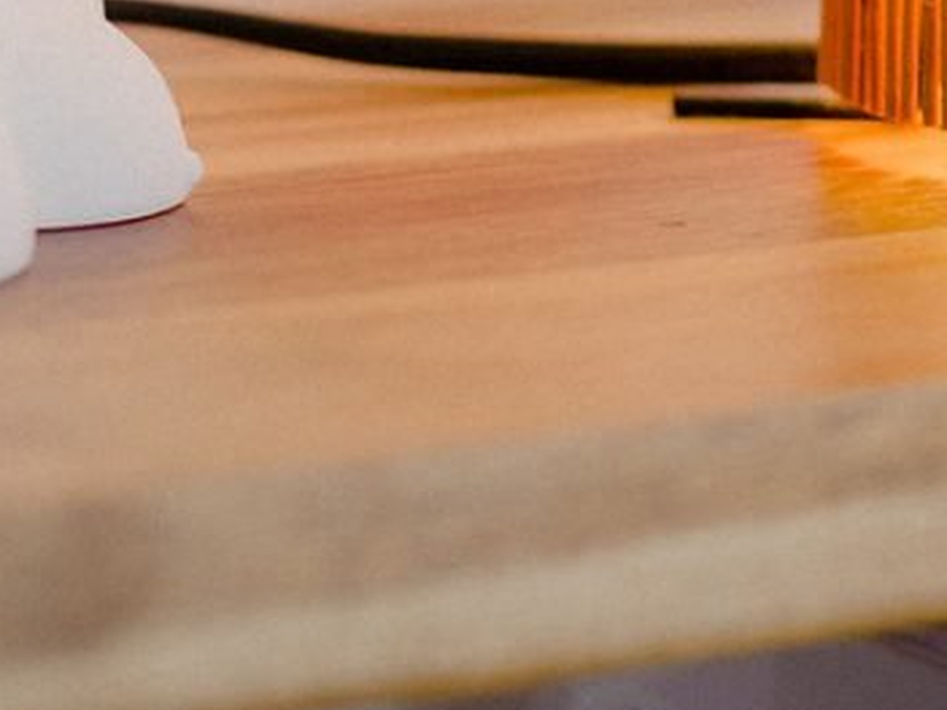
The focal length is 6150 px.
Operator: Camera distance of the black power cord at [484, 49]?
Robot: about 110.9 centimetres
